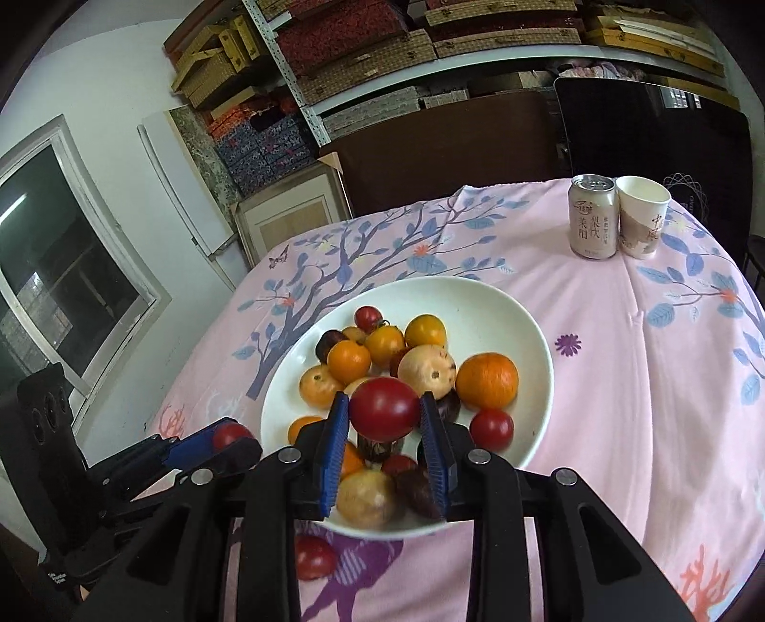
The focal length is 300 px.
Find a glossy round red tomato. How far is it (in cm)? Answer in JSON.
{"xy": [385, 409], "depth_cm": 12.1}
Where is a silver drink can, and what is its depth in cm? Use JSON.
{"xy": [593, 218], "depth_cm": 24.5}
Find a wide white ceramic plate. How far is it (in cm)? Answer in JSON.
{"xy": [502, 311], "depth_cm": 24.9}
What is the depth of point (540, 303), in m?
0.272
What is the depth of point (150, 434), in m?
0.347
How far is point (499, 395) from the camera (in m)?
0.186
